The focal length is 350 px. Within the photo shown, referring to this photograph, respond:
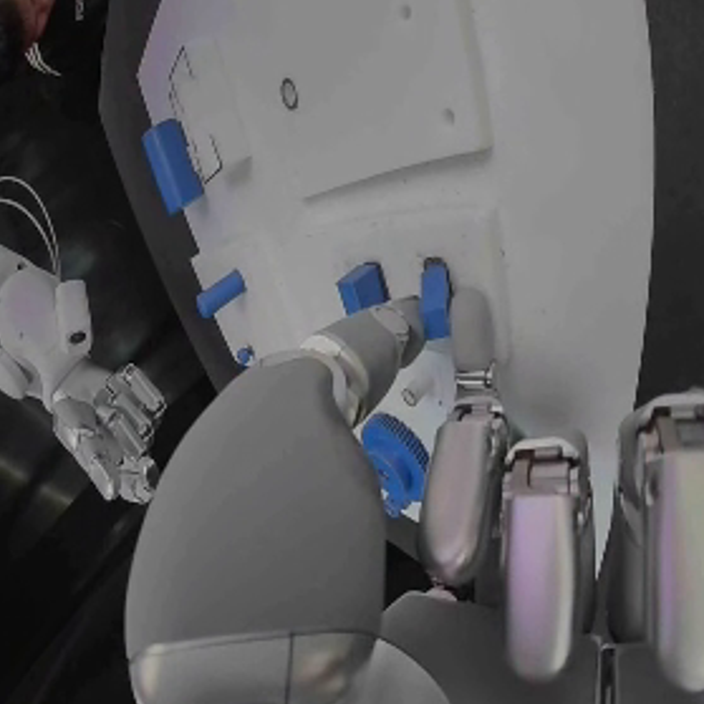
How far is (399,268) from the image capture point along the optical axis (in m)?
0.150

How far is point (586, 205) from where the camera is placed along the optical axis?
8.8cm

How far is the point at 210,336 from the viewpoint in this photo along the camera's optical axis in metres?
0.557

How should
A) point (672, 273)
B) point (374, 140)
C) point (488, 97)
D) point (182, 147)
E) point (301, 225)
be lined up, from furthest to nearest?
point (182, 147) → point (301, 225) → point (374, 140) → point (488, 97) → point (672, 273)

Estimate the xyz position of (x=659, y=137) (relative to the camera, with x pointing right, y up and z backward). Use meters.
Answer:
(0.082, 0.052, -0.064)

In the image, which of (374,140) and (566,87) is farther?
(374,140)

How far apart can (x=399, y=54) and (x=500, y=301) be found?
8.2 cm

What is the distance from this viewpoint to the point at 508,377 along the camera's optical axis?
0.141 metres

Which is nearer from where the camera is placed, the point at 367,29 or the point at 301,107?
the point at 367,29

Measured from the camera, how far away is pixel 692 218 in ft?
0.212

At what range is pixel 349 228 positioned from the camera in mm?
162

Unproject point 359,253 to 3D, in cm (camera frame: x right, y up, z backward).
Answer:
(0.3, 3.8, -16.5)

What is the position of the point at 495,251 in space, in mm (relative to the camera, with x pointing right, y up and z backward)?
(51, 30, -115)

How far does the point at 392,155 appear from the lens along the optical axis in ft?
0.413

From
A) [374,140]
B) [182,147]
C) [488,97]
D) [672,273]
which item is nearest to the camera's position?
[672,273]

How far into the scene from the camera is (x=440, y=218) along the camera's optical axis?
12.3cm

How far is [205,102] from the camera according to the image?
0.187 m

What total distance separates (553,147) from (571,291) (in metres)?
0.041

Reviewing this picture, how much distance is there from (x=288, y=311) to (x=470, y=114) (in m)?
0.191

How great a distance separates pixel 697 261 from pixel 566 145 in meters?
0.050

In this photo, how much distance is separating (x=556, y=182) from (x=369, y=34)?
0.259 feet

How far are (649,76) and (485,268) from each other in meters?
0.076

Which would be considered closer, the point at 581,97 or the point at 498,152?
the point at 581,97
